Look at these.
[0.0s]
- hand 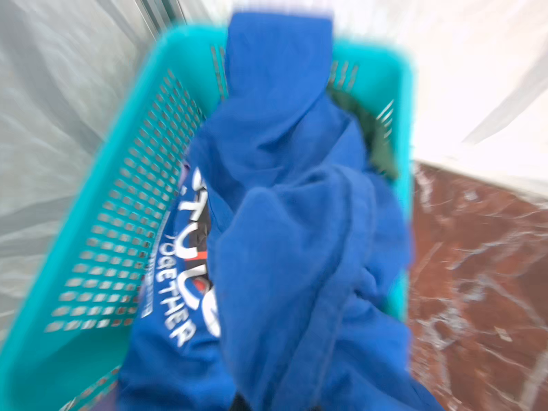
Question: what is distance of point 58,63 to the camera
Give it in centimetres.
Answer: 20.8 cm

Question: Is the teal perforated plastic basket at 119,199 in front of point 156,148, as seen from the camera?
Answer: yes

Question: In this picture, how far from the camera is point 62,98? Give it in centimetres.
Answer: 22.1 cm

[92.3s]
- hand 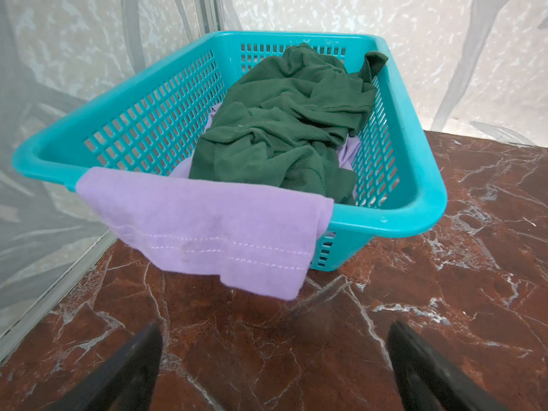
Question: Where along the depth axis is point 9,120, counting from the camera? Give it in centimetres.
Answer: 20.0 cm

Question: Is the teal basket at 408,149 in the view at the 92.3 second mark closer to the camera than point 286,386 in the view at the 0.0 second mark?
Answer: no

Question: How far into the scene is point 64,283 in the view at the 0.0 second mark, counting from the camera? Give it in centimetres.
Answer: 18.4 cm

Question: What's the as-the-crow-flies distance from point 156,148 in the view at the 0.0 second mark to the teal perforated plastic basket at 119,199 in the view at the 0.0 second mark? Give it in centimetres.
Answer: 6.4 cm

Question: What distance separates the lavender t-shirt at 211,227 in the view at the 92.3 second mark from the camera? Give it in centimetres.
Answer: 10.9 cm

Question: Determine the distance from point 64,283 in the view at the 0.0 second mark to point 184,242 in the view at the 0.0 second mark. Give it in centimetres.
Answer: 9.4 cm

